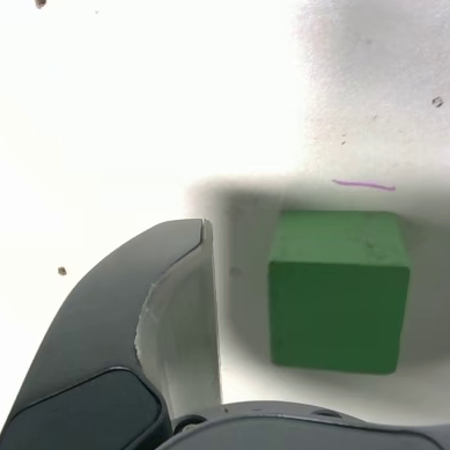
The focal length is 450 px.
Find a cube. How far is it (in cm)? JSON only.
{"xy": [339, 290], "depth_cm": 13.7}
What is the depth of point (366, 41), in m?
0.135
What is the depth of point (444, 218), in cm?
15.5
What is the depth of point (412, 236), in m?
0.161
